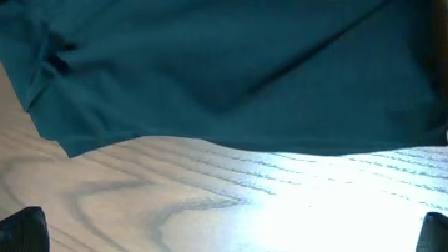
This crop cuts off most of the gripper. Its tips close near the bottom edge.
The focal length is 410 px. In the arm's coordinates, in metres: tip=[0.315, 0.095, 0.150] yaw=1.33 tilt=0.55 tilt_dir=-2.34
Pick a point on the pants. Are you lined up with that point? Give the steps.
Pants: pixel (237, 9)
Where the gripper would land: (359, 120)
Offset right in the picture ≈ -0.076 m
Offset up in the picture ≈ 0.062 m
Picture right, in the arm's axes = (cos(yaw), sin(yaw)) = (cos(1.33), sin(1.33)) = (0.238, 0.971)
Picture up, in the arm's axes = (-sin(yaw), cos(yaw)) = (-0.971, 0.238)
Move = offset right * picture right + offset up * picture up = -0.076 * (0.238, 0.971) + 0.062 * (-0.971, 0.238) = (-0.078, -0.059) m
Goal = tip + move = (0.315, 0.095) + (-0.078, -0.059) = (0.237, 0.036) m
Distance to move = sqrt((-0.078)^2 + (-0.059)^2) = 0.098 m
Lined up (within 0.02 m)? 0.098 >= 0.02, so no
